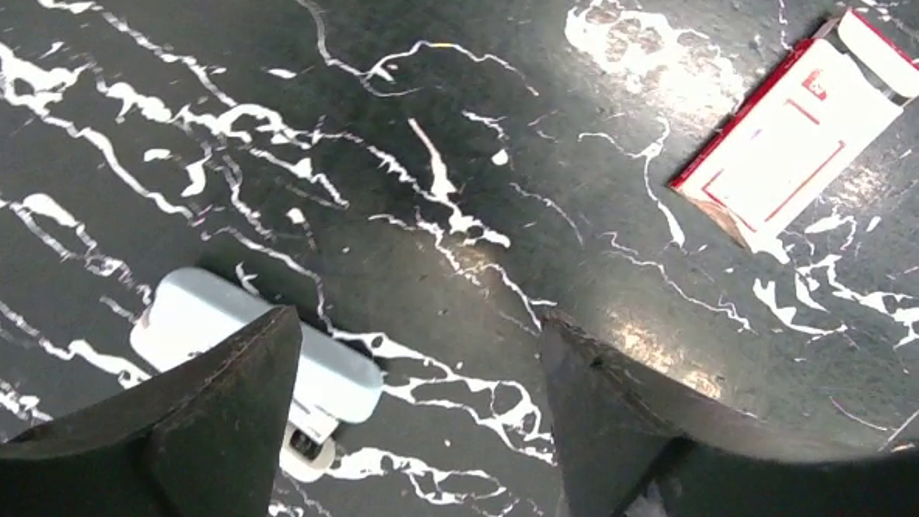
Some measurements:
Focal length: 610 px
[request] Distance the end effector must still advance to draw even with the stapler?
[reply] About 5.7 centimetres
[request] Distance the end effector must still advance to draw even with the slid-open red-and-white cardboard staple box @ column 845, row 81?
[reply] About 9.4 centimetres
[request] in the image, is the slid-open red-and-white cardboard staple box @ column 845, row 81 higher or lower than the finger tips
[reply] Higher
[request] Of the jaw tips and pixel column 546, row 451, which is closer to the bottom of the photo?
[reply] Pixel column 546, row 451
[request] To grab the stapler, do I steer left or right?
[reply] Left
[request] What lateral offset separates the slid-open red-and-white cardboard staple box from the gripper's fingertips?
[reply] Right by 14.6 centimetres
